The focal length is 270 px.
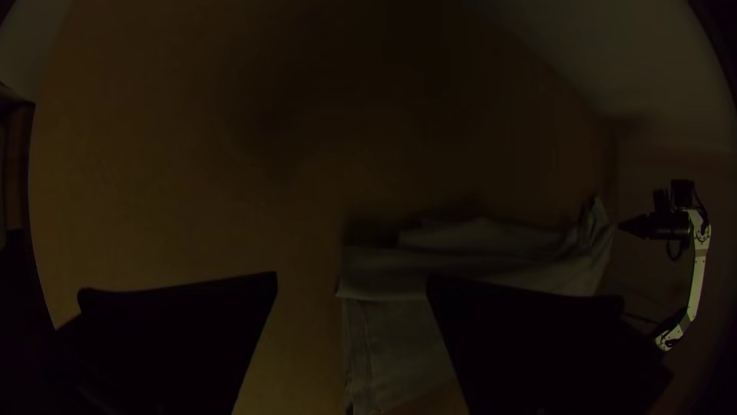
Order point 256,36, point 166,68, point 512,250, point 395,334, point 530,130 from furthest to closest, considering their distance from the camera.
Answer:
point 530,130 > point 512,250 > point 395,334 > point 256,36 > point 166,68

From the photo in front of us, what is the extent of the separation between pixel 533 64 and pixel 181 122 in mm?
414

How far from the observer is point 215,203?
146mm

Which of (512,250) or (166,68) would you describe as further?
(512,250)

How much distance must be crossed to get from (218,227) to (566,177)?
456 millimetres

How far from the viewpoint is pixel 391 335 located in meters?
0.20

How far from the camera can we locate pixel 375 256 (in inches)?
6.92

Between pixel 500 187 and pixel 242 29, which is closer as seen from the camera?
pixel 242 29

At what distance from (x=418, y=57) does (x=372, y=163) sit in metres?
0.10

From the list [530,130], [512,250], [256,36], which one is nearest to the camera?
[256,36]

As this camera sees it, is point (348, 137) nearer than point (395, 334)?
Yes

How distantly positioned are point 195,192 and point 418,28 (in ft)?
0.72

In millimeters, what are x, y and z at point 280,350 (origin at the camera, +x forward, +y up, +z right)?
(170, -102, -52)

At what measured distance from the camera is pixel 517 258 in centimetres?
21.8

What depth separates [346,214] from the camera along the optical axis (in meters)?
0.18

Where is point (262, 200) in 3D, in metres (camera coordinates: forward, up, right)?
(0.157, 0.006, -0.055)

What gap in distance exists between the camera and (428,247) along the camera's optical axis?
0.628 feet

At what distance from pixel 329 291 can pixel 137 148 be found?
0.16 meters

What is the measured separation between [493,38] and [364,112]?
0.21 meters

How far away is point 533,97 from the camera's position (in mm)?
262

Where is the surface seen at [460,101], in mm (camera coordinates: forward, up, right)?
(210, 98, 97)

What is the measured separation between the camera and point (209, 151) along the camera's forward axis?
0.14 meters

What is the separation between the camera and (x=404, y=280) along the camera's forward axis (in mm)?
178
